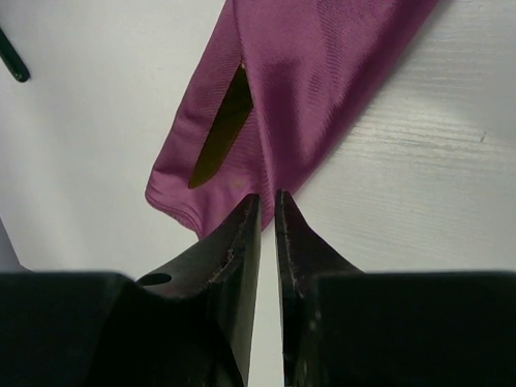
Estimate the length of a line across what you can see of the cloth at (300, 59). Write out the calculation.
True size ≈ 8.4 cm
Edge pixels: (223, 8), (366, 103)
Apparent size = √((366 - 223)² + (103 - 8)²) = 172 px
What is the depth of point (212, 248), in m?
0.09
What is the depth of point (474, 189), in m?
0.18
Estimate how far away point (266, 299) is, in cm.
29.9
